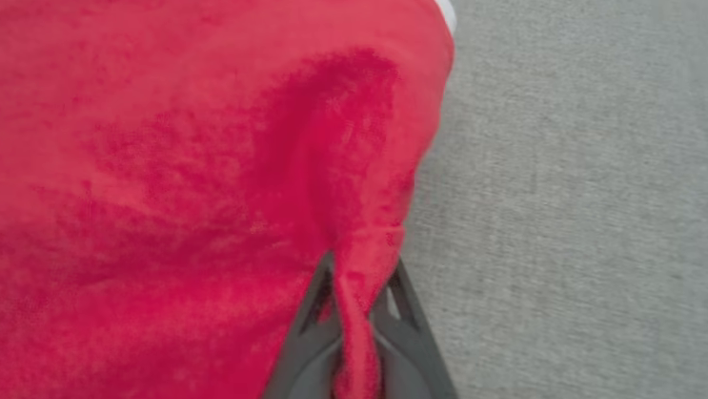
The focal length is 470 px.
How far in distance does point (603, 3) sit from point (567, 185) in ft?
0.418

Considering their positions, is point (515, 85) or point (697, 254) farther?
point (515, 85)

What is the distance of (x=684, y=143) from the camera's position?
0.556 ft

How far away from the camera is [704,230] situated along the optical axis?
0.147 metres

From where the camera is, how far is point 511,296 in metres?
0.130

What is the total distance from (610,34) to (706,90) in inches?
1.81

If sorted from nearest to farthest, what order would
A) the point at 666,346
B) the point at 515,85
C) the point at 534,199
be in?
the point at 666,346, the point at 534,199, the point at 515,85

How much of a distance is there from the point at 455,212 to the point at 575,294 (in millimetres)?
41

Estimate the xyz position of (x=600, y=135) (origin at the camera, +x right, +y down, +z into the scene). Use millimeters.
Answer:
(88, -23, 169)

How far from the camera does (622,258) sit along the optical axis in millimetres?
139

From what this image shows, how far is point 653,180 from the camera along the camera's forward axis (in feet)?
0.518

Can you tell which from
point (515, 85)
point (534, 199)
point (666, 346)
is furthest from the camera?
point (515, 85)

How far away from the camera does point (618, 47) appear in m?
0.205

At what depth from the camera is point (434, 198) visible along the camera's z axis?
149 millimetres

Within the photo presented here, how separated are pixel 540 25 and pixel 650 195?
9.7 centimetres

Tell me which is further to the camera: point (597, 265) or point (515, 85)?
point (515, 85)

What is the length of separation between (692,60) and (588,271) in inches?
5.07

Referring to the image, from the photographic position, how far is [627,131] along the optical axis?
0.171 metres

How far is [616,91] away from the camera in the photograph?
0.185m

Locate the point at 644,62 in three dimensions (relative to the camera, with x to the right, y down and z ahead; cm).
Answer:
(12.2, -5.8, 19.8)

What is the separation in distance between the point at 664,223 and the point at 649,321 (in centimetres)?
3.6

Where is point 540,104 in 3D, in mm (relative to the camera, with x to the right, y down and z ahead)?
(70, -35, 177)

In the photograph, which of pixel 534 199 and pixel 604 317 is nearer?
pixel 604 317
